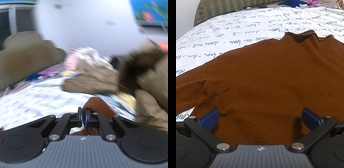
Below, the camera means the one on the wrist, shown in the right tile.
Distance from camera: which is greater, the bed located at [197, 50] or the brown sweater located at [279, 76]? -> The bed
Tell me if the spot at pixel [223, 82] is beyond 56 cm from the camera. -> No
Estimate the real-world distance between the bed located at [197, 50] and the brown sweater located at [279, 76]. In cm, please. No need to be exact. -> Roughly 27 cm
At what distance from the camera does the spot at pixel [285, 23] appear (cm)? No need to be exact. -> Roughly 46 cm
What is the depth value of the spot at pixel [216, 146] (cm)? No need to be exact. -> Roughly 6 cm
Given the spot at pixel [255, 1] and the spot at pixel [253, 64], return the one closer to the camera. -> The spot at pixel [253, 64]
What's the camera's distance to the spot at pixel [289, 132] (cm)? No need to be exact. -> Roughly 15 cm
